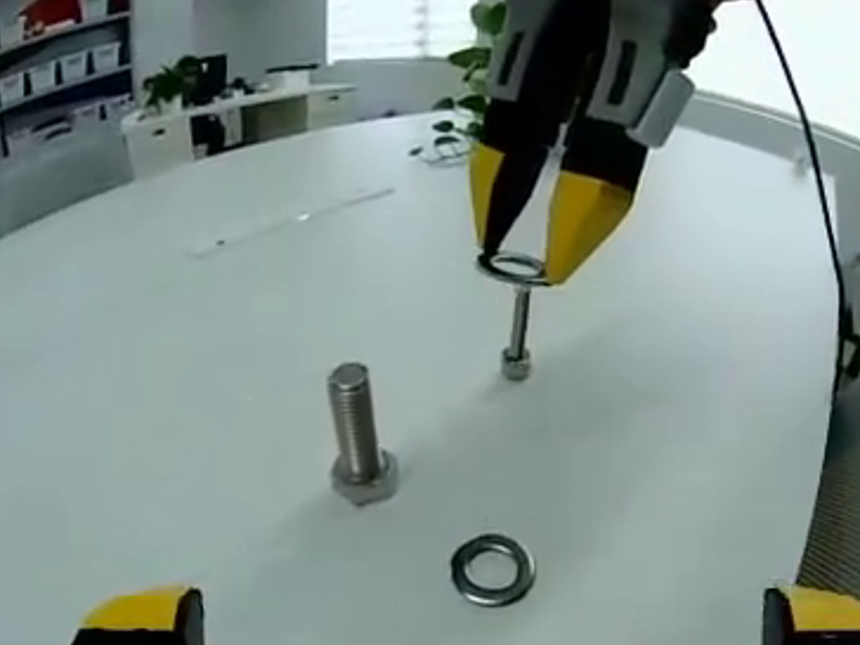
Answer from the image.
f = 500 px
The vector from the small washer seen at column 492, row 544 to the large bolt seen at column 365, row 473 has a length of 6.8 centimeters.
The camera is separated from the large bolt seen at column 365, row 473 by 23.0 centimeters.
From the image, the width of the small washer seen at column 492, row 544 is estimated at 3.6 centimeters.
